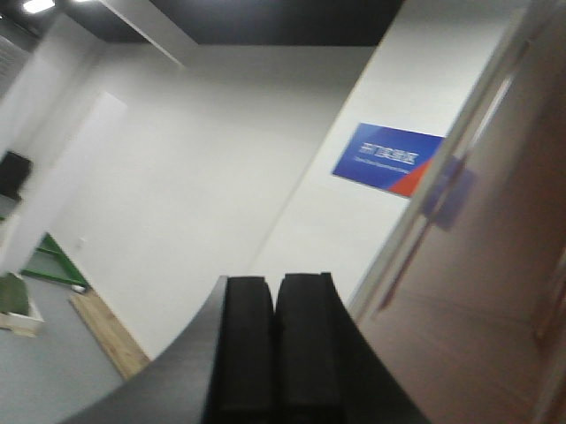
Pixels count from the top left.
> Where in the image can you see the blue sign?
(386, 158)
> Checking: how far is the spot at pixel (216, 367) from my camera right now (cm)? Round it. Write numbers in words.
eight centimetres
